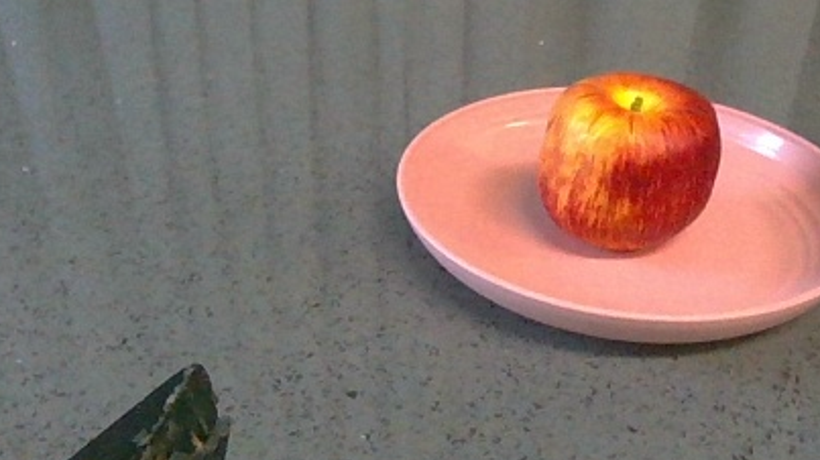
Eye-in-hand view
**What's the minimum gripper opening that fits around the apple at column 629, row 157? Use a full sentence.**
Width-wise, the apple at column 629, row 157 comes in at 6.6 centimeters.

